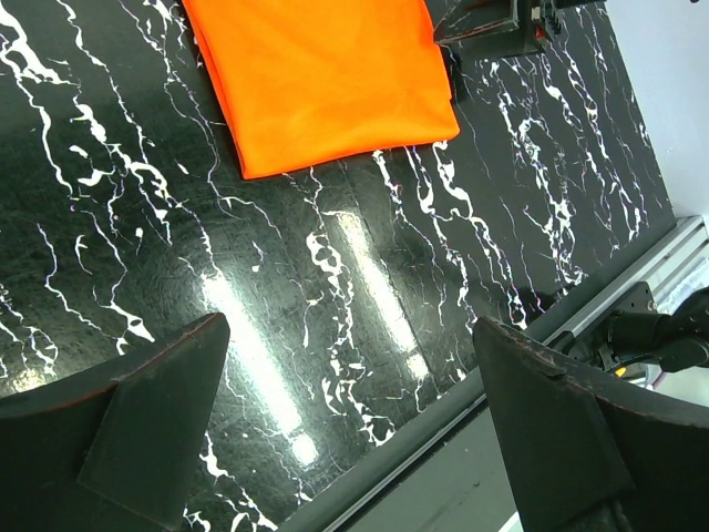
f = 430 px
<question>What's the fingertip-to-target distance if the target is the orange cloth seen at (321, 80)? I need it in m.</question>
<answer>0.281 m</answer>
